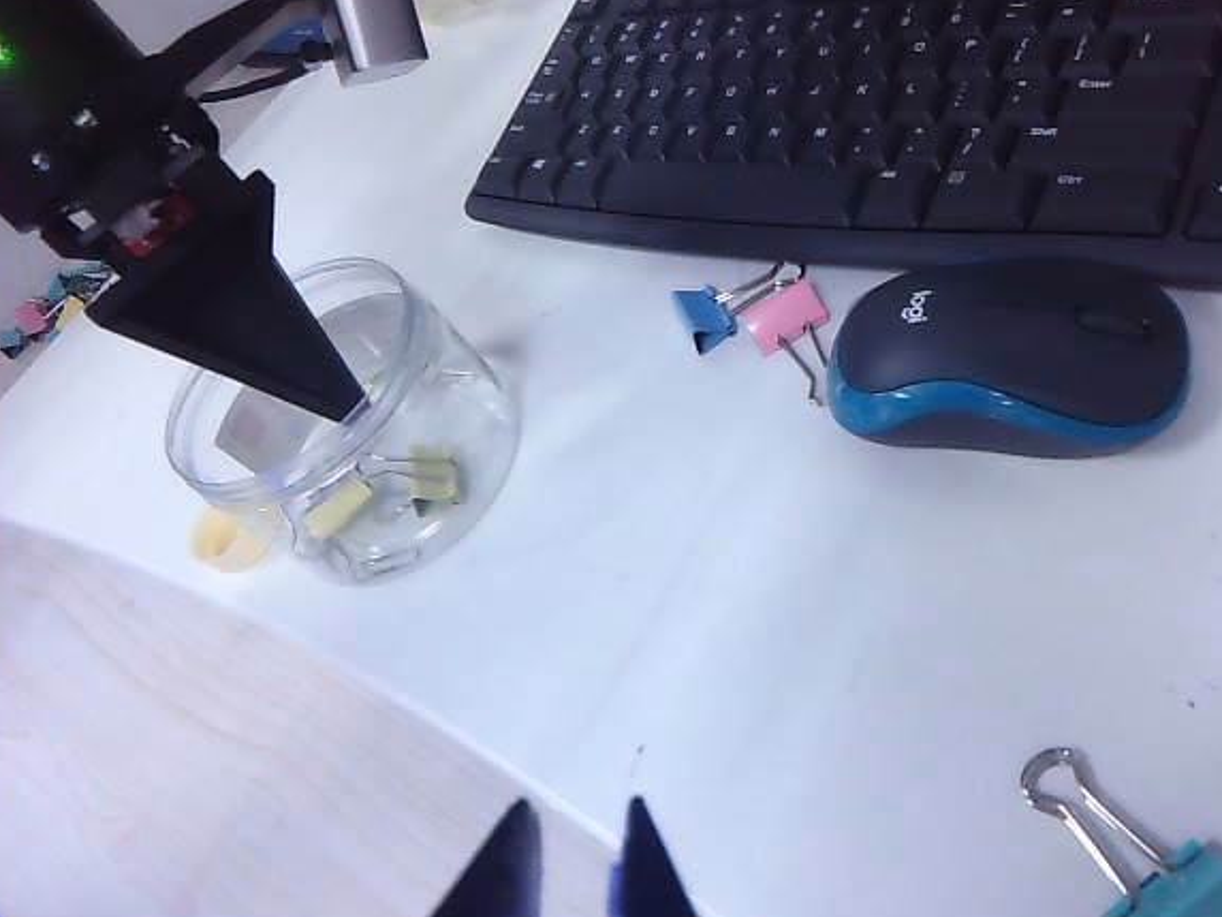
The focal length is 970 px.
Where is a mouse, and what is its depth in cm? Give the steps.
Position in the image: (1011, 355)
Endpoints: (1008, 261), (1008, 454)
Size in the image = 454 - 261 = 193 px
Actual size ~ 5.4 cm
Distance = focal length * actual size / size in the image = 970 * 5.4 / 193 = 27.1 cm
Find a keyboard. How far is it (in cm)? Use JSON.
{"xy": [921, 84], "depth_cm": 34.2}
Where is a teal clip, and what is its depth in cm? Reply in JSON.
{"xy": [1188, 903], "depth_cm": 19.1}
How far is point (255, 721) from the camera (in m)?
0.418
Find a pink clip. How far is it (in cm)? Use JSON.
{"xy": [750, 317], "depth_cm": 34.1}
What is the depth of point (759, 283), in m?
0.355
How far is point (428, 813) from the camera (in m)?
0.356
